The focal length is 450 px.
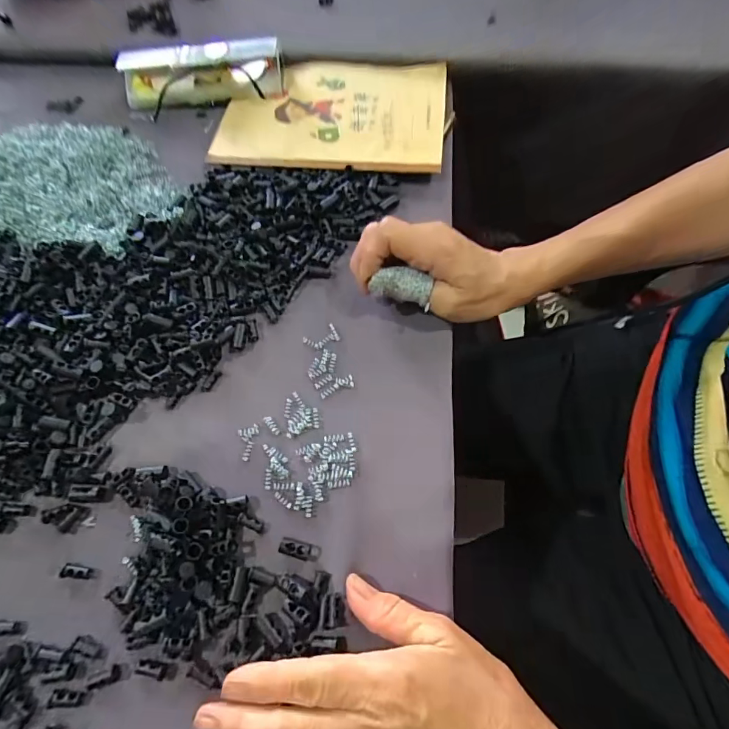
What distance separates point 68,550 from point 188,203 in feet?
0.878

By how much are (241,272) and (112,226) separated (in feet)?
0.430

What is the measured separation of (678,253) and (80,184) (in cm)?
48.2

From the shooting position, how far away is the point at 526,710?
211 mm

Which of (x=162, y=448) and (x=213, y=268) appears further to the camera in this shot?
(x=213, y=268)

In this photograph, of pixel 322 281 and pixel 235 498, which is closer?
pixel 235 498

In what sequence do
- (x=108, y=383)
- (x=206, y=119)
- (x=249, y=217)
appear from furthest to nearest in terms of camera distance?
(x=206, y=119) > (x=249, y=217) > (x=108, y=383)

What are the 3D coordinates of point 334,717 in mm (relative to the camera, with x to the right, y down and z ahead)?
(-13, 159, 204)

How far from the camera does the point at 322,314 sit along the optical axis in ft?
1.102

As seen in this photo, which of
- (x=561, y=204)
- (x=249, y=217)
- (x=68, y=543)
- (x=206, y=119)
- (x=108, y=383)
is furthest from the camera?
(x=561, y=204)

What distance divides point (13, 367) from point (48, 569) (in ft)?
0.425

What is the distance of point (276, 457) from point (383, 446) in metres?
0.069

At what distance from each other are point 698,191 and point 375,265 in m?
0.238

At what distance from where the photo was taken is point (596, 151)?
579 mm

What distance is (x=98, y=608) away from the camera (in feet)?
0.845

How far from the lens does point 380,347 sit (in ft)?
1.078

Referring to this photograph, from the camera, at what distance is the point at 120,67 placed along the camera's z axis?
0.431 metres

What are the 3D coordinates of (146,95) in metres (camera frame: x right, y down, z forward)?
(-0.214, -0.265, 0.445)

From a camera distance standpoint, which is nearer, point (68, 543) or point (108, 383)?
point (68, 543)

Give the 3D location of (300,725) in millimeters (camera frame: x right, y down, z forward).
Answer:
(-29, 161, 201)

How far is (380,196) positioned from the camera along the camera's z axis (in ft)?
1.255

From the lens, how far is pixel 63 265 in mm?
342

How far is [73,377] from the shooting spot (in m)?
0.302
